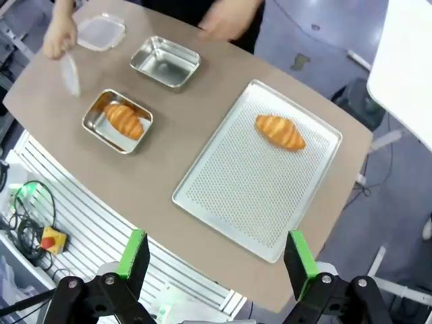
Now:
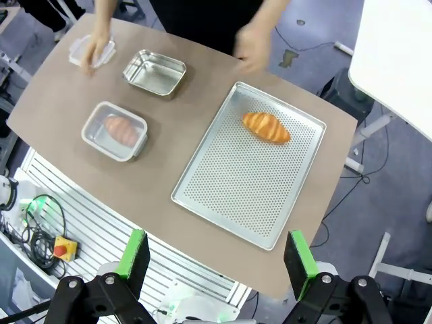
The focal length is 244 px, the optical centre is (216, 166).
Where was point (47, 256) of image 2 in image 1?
[34, 246]
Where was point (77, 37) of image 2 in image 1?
[86, 17]
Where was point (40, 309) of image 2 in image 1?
[24, 306]
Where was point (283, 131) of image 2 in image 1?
[298, 138]
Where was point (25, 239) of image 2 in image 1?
[12, 225]
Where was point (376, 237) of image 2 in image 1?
[373, 251]
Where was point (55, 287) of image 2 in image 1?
[43, 282]
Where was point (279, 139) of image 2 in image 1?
[294, 146]
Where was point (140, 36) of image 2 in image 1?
[152, 21]
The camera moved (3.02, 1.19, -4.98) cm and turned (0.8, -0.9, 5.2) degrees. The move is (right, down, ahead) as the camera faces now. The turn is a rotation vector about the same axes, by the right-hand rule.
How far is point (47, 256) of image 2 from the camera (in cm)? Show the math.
Match in image 1: (34, 246)
Lens distortion: too large to triangulate
Depth by eye ≈ 74.7 cm
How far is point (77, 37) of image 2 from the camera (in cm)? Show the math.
Match in image 1: (86, 17)
Lens distortion: too large to triangulate
Depth by eye ≈ 80.1 cm
